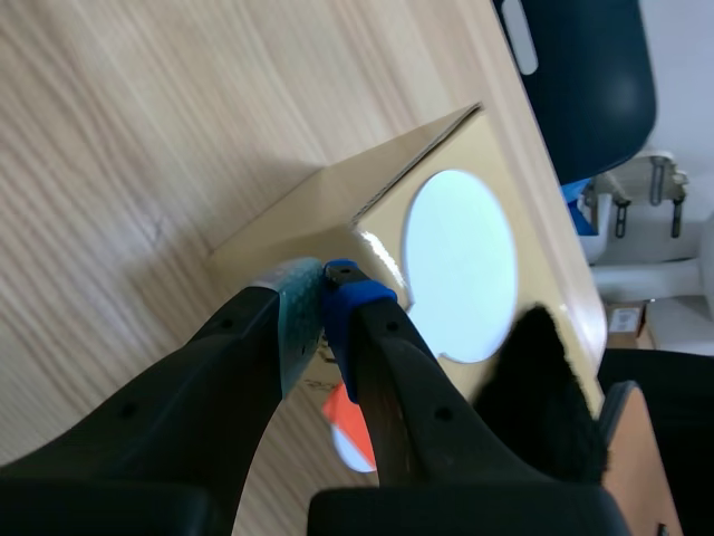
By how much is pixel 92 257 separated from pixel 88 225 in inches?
0.51

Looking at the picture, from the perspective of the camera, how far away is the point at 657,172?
185.4cm

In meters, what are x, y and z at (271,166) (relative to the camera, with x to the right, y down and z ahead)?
(-0.050, -0.053, 0.234)

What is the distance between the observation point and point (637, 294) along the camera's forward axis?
7.231ft

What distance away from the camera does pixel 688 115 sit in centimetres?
166.5

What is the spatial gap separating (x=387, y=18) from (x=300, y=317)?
0.913 ft

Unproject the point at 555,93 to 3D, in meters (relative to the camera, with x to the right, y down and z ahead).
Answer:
(0.271, -0.245, 0.615)

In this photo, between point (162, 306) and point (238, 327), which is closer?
point (238, 327)

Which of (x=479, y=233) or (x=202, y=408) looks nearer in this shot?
(x=202, y=408)

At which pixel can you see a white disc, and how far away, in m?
[460, 262], 0.160 m

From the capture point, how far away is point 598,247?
2.354m

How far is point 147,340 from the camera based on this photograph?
7.17 inches

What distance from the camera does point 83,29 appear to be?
17.6 centimetres

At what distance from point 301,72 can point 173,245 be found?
5.08 inches

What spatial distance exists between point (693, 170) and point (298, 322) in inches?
99.22

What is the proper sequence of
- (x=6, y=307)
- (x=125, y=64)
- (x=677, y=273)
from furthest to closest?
(x=677, y=273) → (x=125, y=64) → (x=6, y=307)

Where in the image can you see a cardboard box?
(302, 213)

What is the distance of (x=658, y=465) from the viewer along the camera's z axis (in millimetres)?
674

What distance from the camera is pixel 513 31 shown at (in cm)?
64.2
